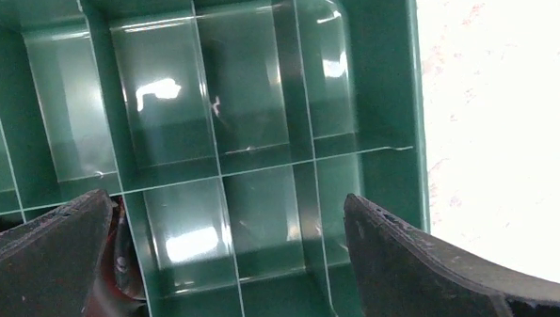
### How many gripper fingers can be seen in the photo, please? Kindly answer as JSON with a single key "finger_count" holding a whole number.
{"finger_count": 2}

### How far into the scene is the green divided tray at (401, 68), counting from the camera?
Approximately 25.2 cm.

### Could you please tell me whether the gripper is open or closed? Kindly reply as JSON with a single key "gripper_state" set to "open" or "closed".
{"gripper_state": "open"}

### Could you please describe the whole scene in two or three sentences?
A green tray divided into compartments sits on a pale, speckled surface, with bright reflections on its glossy base. Two dark gripper fingers reach in from the lower left and lower right, spread apart. Something dark red and shiny is partly visible behind the left finger.

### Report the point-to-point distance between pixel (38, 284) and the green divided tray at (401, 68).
Approximately 22.3 cm.

